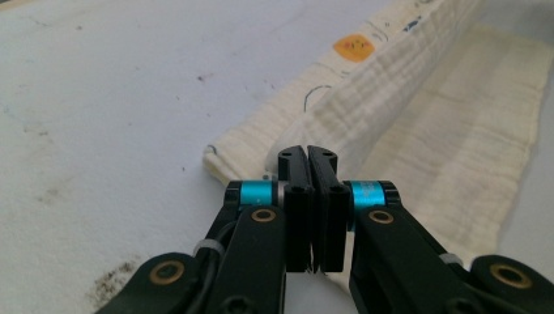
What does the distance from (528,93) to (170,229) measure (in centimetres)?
28.0

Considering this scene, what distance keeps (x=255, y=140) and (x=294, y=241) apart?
11.0cm

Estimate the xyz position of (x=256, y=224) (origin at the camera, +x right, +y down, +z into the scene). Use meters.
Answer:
(-0.005, 0.016, 0.068)

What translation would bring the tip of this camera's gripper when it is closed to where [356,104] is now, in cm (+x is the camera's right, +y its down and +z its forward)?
(3.4, -3.7, 4.5)

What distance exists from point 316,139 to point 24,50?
28.2 centimetres

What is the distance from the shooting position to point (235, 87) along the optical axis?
0.223 meters

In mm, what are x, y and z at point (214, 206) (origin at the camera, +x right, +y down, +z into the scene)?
(-35, 28, 160)

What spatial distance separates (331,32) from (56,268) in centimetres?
27.5

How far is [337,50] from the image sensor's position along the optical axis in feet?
0.831

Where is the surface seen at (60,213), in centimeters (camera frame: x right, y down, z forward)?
(-12.1, 3.2, 15.7)

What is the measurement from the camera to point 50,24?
28.1cm

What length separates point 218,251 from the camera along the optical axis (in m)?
0.067

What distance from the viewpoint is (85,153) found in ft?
0.598

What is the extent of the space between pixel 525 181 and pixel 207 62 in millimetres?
244

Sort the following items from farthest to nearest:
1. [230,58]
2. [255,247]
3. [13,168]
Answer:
[230,58] → [13,168] → [255,247]

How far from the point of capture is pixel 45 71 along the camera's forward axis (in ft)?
0.768

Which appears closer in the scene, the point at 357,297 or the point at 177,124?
the point at 357,297

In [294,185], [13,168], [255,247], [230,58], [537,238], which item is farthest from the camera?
[230,58]

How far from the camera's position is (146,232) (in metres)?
0.151

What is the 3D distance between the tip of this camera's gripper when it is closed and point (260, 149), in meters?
0.070

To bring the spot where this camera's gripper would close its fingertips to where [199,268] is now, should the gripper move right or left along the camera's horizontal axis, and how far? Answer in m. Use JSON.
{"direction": "left", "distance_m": 0.026}

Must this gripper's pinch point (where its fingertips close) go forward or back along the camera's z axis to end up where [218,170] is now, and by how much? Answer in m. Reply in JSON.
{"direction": "forward", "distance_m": 0.055}

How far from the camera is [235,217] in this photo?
82mm

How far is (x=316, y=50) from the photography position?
0.837ft

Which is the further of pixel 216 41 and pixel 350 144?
pixel 216 41

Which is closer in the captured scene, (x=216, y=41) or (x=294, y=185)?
(x=294, y=185)

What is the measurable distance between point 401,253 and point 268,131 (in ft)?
0.461
